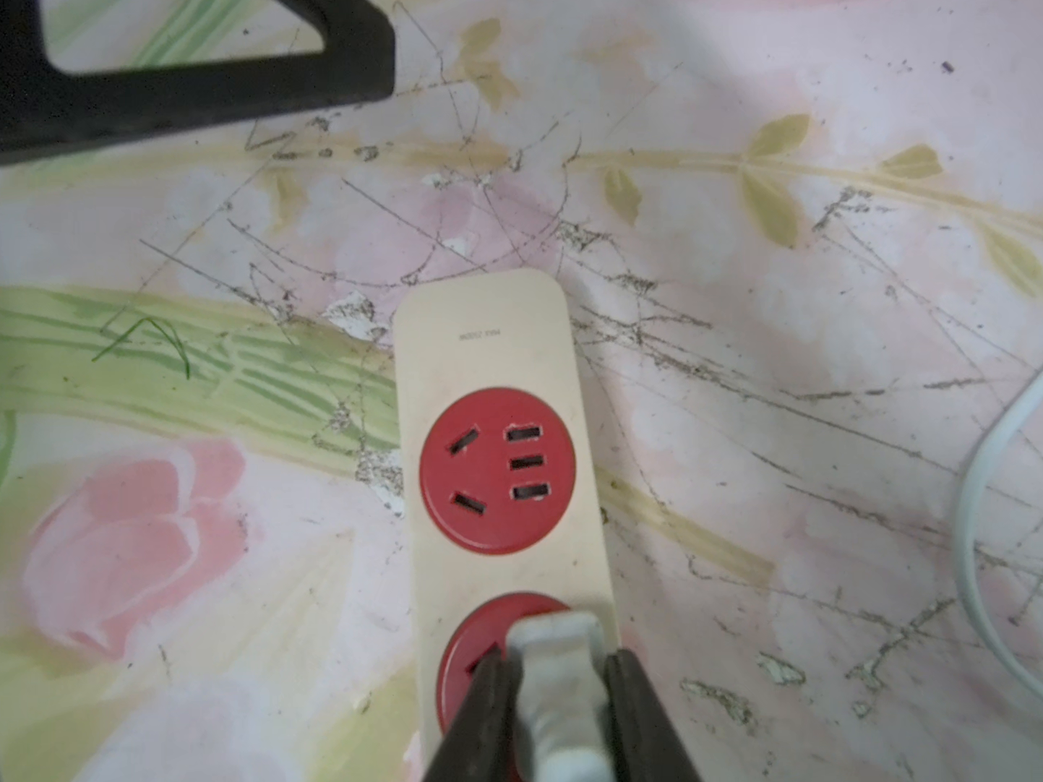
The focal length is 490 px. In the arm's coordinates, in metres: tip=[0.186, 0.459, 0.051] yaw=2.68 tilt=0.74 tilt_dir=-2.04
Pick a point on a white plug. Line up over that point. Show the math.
White plug: pixel (561, 736)
Where the gripper would land: (555, 679)
Gap right in the image ≈ 0.000 m
Gap up in the image ≈ -0.001 m
Image right, in the arm's axes = (cos(yaw), sin(yaw)) = (cos(2.68), sin(2.68)) = (-0.895, 0.445)
Image up, in the arm's axes = (-sin(yaw), cos(yaw)) = (-0.445, -0.895)
Move = gap right × image right + gap up × image up = 0.000 × (-0.895, 0.445) + (-0.001) × (-0.445, -0.895) = (0.000, 0.001) m
Goal = tip + move = (0.186, 0.459) + (0.000, 0.001) = (0.186, 0.460) m
Length of the move = √(0.000² + 0.001²) = 0.001 m
Already lined up (within 0.02 m)? 0.001 < 0.02, so yes
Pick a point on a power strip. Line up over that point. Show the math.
Power strip: pixel (487, 340)
Where the gripper would land: (555, 679)
Gap right in the image ≈ -0.017 m
Gap up in the image ≈ 0.071 m
Image right, in the arm's axes = (cos(yaw), sin(yaw)) = (cos(2.68), sin(2.68)) = (-0.895, 0.445)
Image up, in the arm's axes = (-sin(yaw), cos(yaw)) = (-0.445, -0.895)
Move = gap right × image right + gap up × image up = -0.017 × (-0.895, 0.445) + 0.071 × (-0.445, -0.895) = (-0.016, -0.071) m
Goal = tip + move = (0.186, 0.459) + (-0.016, -0.071) = (0.170, 0.388) m
Length of the move = √((-0.016)² + (-0.071)²) = 0.073 m
Already lined up (within 0.02 m)? 0.073 ≥ 0.02, so no
